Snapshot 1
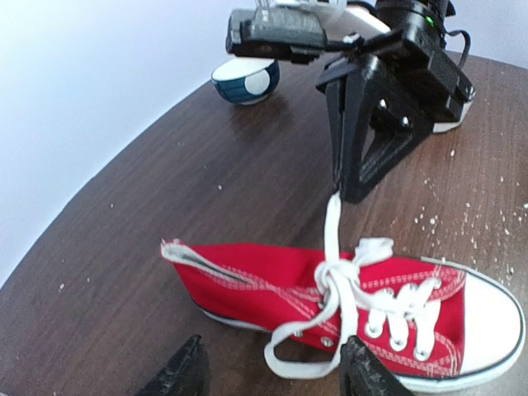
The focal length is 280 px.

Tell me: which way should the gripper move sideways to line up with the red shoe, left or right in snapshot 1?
Right.
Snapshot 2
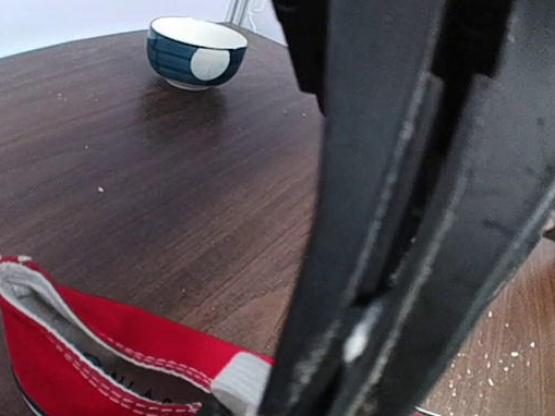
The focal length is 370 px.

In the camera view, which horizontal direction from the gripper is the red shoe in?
Left.
